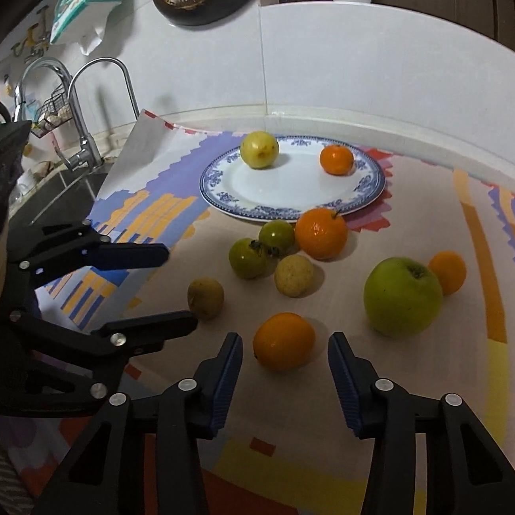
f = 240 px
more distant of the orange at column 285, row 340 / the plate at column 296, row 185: The plate.
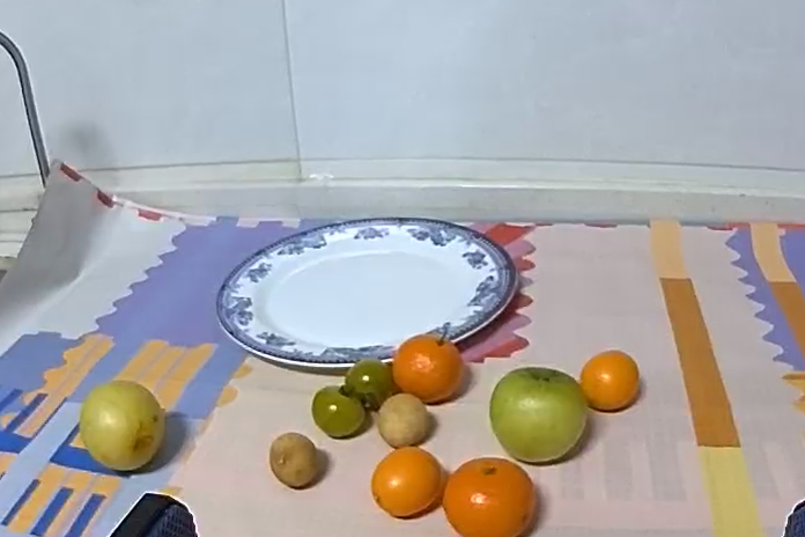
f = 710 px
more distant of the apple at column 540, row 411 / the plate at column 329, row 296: The plate.
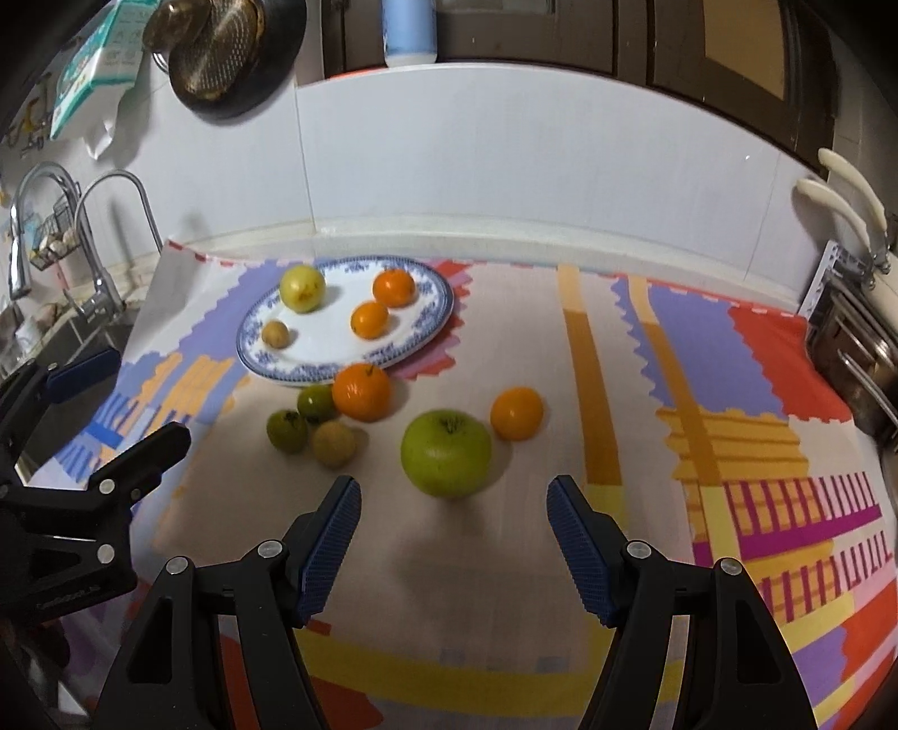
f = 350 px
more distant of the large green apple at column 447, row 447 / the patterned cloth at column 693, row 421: The patterned cloth.
